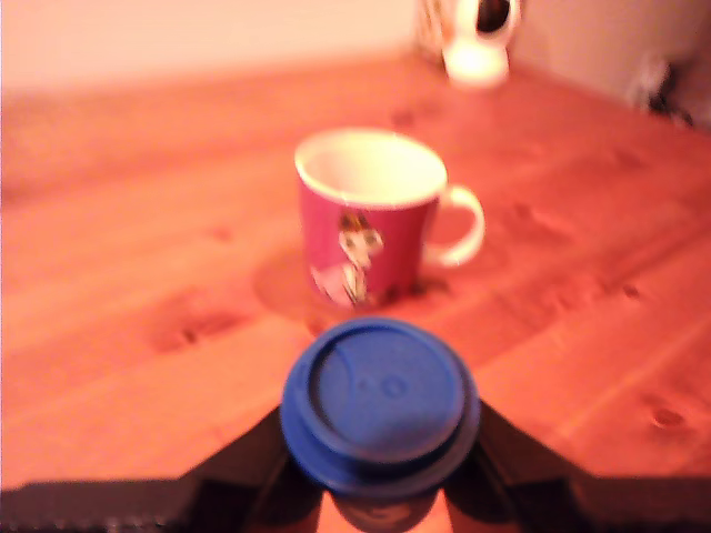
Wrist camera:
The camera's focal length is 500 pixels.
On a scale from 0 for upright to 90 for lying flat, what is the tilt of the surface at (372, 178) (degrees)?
Approx. 13°.
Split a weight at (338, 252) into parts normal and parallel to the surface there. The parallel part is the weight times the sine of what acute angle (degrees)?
Approx. 83°.
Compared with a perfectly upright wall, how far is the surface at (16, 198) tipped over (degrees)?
Approx. 90°.
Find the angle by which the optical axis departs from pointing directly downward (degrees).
Approx. 52°.
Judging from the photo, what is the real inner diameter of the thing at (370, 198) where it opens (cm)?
Approx. 7.7 cm.
